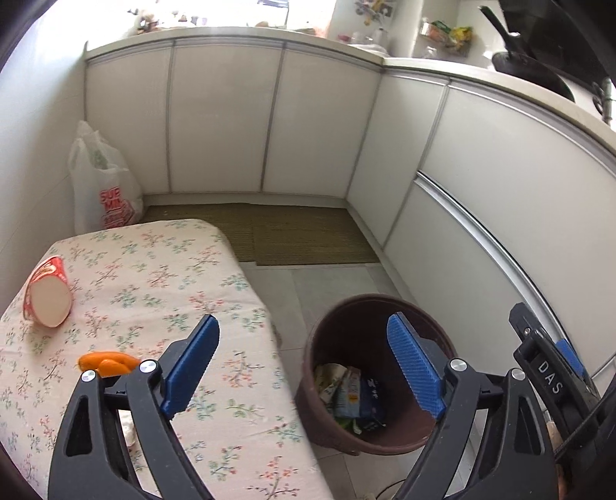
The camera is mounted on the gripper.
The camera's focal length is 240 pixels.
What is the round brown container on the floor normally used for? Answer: It is normally used for holding rubbish until it is thrown out.
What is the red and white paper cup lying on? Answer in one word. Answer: Table
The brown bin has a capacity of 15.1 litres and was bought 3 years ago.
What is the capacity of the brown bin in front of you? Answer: The brown bin has a capacity of 15.1 litres.
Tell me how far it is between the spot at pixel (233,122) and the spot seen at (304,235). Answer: 532 mm
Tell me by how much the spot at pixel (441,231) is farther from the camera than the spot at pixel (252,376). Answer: 283 mm
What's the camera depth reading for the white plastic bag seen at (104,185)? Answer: 581 mm
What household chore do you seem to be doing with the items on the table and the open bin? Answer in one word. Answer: Tidying
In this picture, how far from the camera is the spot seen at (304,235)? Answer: 955 mm
